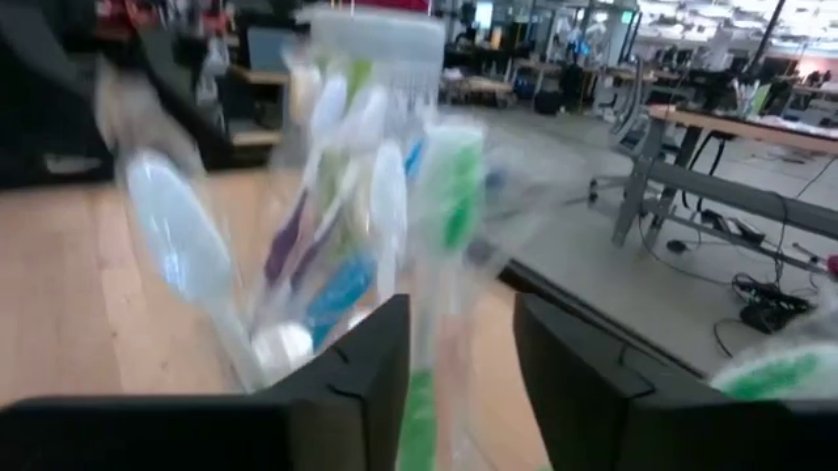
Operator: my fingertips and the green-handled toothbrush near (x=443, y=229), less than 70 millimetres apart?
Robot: yes
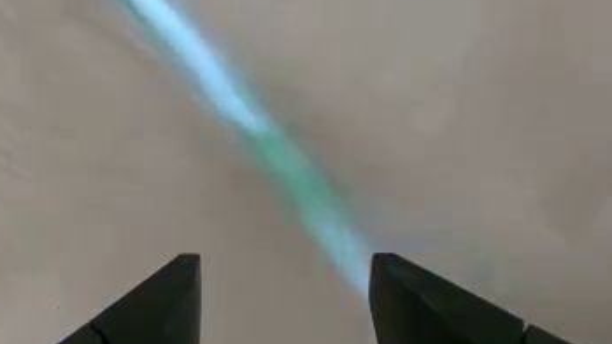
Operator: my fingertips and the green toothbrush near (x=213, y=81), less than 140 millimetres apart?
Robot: yes
